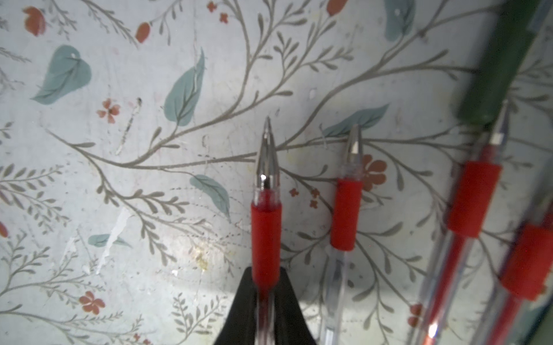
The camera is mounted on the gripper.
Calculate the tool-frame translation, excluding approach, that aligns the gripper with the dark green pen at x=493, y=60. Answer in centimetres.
right: 8.5 centimetres; up: 9.0 centimetres
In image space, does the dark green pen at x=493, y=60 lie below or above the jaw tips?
above
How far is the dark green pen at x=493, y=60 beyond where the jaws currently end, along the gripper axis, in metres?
0.021 metres
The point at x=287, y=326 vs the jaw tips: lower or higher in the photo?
lower
